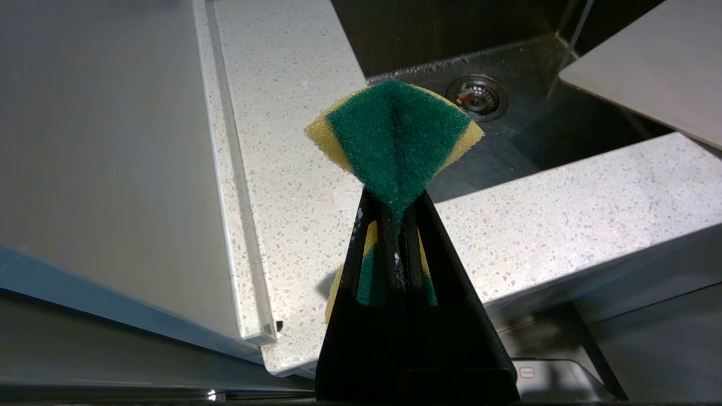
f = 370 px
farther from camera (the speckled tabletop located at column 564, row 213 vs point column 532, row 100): point column 532, row 100
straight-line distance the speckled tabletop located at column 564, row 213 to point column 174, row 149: 34.0 cm
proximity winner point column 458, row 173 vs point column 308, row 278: point column 308, row 278
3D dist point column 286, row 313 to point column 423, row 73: 58.4 cm
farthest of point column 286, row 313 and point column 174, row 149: point column 286, row 313
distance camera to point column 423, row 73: 73.1 cm
